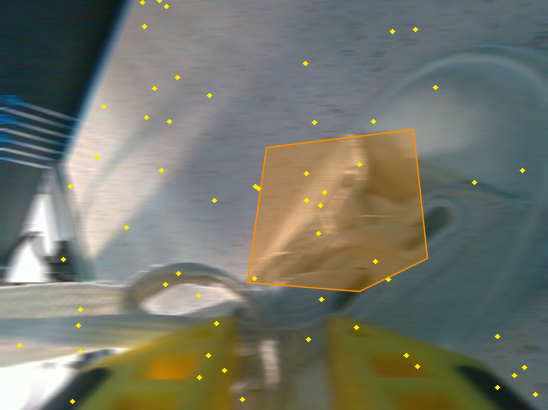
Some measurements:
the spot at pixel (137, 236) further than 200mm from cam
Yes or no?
yes
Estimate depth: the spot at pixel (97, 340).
81mm
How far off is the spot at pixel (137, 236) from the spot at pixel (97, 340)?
288mm
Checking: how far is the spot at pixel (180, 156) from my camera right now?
318mm
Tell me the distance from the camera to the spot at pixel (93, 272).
414mm
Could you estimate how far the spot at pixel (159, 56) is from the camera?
390mm
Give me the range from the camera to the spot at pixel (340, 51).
211mm
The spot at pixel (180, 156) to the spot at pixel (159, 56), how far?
154mm
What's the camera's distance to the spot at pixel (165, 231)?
316mm
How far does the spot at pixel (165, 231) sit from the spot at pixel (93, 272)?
167mm
